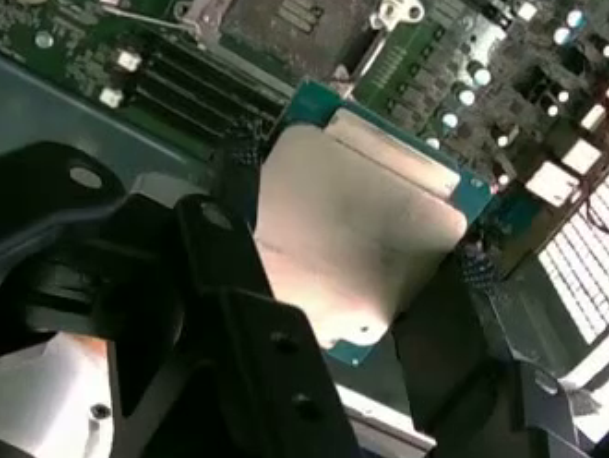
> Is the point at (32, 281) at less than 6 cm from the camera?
No
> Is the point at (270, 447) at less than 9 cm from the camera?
Yes
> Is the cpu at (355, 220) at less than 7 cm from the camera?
No
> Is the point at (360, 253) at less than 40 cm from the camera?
Yes
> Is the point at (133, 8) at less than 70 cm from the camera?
Yes
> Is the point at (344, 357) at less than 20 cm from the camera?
Yes
